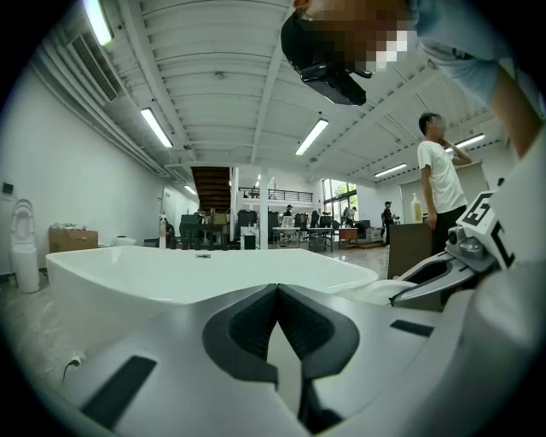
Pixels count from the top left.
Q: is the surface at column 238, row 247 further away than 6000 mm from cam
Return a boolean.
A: false
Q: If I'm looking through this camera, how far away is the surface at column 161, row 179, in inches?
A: 139.7 in
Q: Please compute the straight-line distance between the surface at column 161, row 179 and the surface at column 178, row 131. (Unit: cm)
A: 251.3 cm
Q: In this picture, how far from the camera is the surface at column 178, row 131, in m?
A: 2.013 m
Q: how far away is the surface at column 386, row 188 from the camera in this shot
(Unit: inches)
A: 173.5 in
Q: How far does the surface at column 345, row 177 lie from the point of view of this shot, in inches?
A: 175.1 in
